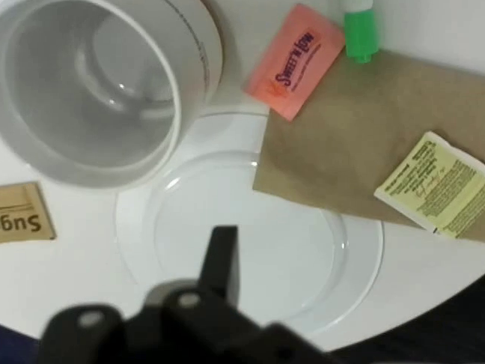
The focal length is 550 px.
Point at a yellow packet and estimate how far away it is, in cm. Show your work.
Pixel: (442, 185)
Endpoints: (414, 221), (470, 156)
Size in the image = sqrt((470 - 414)^2 + (221 - 156)^2) = 86 px
Physical size: about 5.5 cm
Distance from the camera = focal length * physical size / size in the image = 550 * 5.5 / 86 = 35.2 cm
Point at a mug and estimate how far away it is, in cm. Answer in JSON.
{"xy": [191, 37], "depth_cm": 24.6}
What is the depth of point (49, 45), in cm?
26.4
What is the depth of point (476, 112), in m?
0.325
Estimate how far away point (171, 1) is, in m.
0.247
